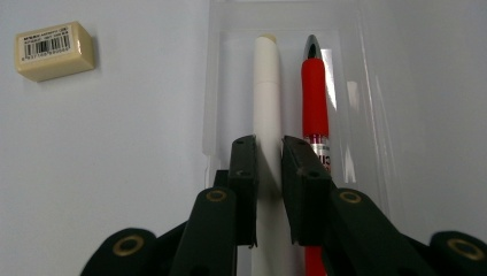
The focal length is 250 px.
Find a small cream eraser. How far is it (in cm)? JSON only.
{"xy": [54, 54], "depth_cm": 12.5}
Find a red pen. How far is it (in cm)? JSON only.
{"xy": [315, 112], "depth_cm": 11.5}
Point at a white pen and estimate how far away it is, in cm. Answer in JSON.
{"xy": [272, 263], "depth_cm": 8.2}
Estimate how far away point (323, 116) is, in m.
0.114
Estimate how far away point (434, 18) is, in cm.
13.8
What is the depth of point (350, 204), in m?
0.064
